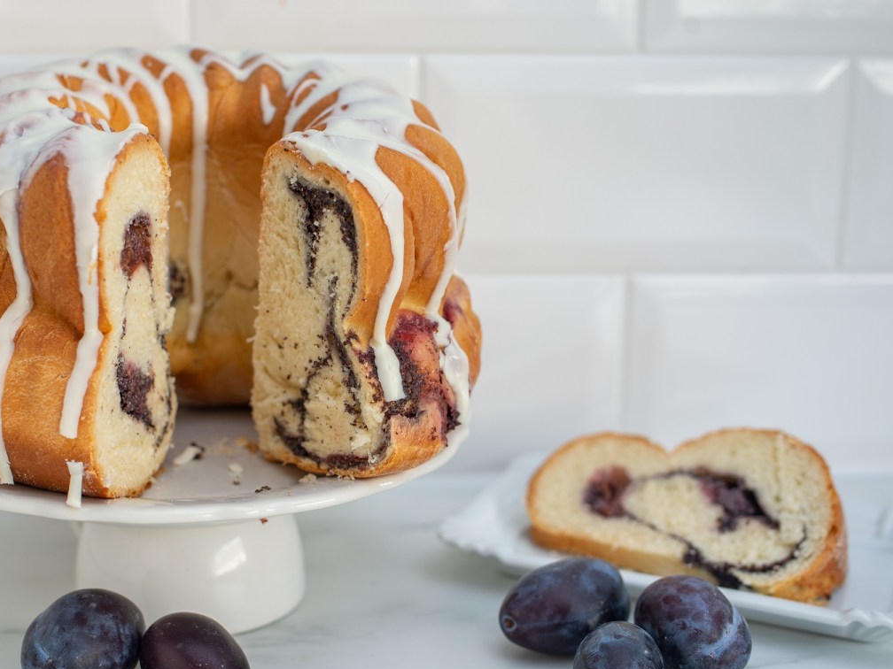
Operator: Check whether the blue plum near (562,603) measures more than 0.08m from side to side.
Robot: No
Operator: Depth-wise, which is further back, the cake slice or the blue plum near (562,603)?
Robot: It's the cake slice.
Operator: I wonder which is bigger, the cake slice or the blue plum near (562,603).
Robot: That's the cake slice.
